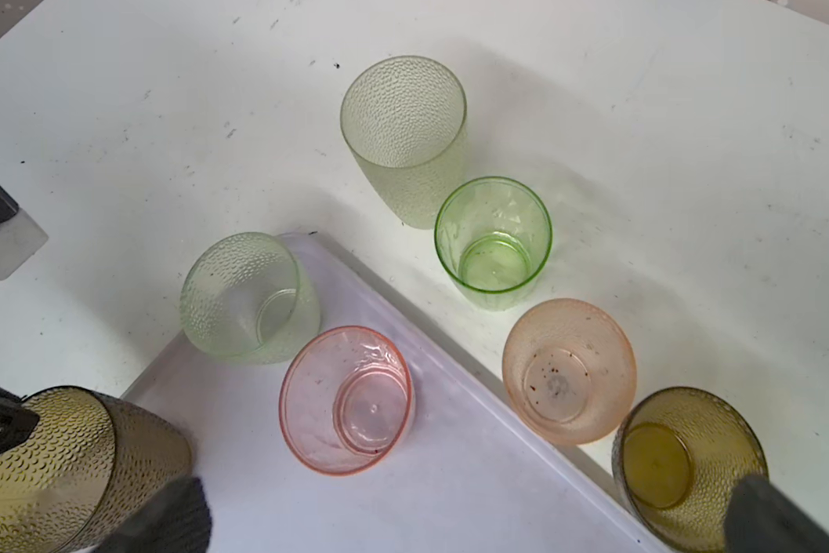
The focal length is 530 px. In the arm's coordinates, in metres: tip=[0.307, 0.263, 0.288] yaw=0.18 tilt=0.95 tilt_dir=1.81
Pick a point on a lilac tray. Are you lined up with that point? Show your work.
Lilac tray: at (451, 550)
Going straight down, the gripper lands at: (499, 493)
Gap right in the picture ≈ -0.031 m
Gap up in the picture ≈ -0.029 m
Picture right, in the arm's axes = (cos(yaw), sin(yaw)) = (cos(0.18), sin(0.18)) = (0.984, 0.179)
Picture up, in the arm's axes = (-sin(yaw), cos(yaw)) = (-0.179, 0.984)
Move = gap right × picture right + gap up × picture up = -0.031 × (0.984, 0.179) + (-0.029) × (-0.179, 0.984) = (-0.025, -0.034) m
New position = tip + move = (0.307, 0.263) + (-0.025, -0.034) = (0.282, 0.229) m
Length of the move = √((-0.025)² + (-0.034)²) = 0.042 m
Lined up (within 0.02 m)? 0.042 ≥ 0.02, so no
